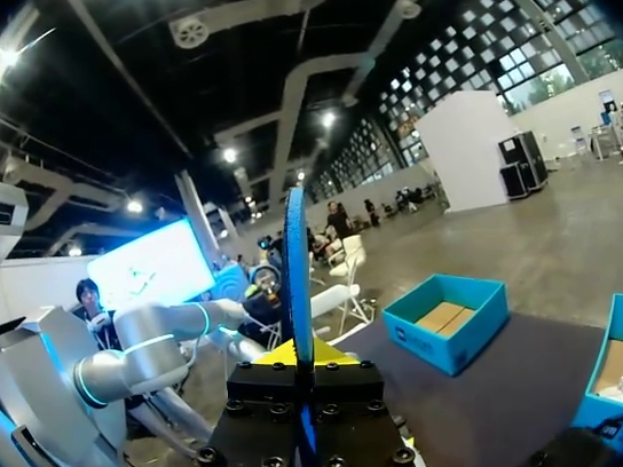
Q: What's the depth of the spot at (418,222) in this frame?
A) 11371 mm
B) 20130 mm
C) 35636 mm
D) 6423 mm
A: D) 6423 mm
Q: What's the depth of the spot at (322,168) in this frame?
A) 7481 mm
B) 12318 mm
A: A) 7481 mm
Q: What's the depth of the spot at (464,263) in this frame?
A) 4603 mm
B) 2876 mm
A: B) 2876 mm
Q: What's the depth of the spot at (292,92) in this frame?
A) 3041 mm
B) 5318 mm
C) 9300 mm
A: B) 5318 mm
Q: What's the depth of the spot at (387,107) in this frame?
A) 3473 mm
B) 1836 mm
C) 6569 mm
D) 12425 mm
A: C) 6569 mm
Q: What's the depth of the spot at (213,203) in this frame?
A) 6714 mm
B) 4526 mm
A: A) 6714 mm
